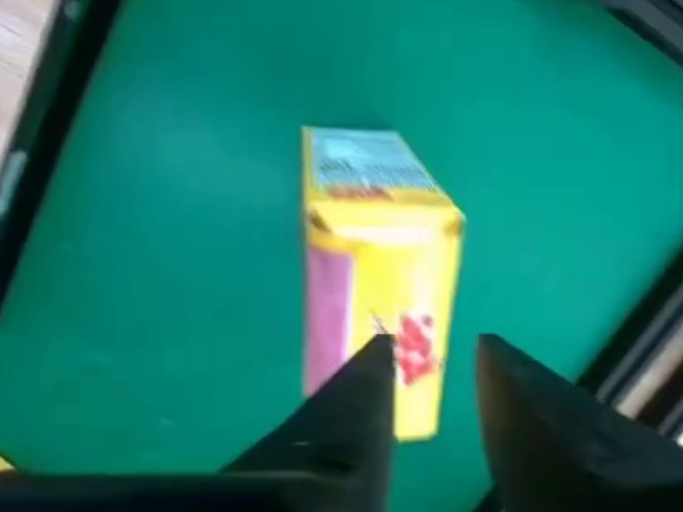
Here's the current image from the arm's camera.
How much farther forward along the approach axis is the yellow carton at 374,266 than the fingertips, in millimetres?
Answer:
31
